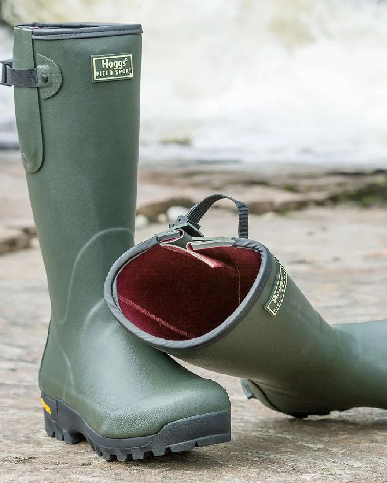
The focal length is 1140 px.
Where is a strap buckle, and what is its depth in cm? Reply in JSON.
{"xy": [186, 226], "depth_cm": 123.4}
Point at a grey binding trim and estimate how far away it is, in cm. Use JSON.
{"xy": [205, 337], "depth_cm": 111.8}
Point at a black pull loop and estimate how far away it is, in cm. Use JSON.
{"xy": [209, 203], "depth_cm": 124.0}
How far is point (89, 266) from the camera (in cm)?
125.5
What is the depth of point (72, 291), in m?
1.265
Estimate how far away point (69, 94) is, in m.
1.217
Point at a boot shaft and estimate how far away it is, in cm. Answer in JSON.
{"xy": [80, 150], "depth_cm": 122.8}
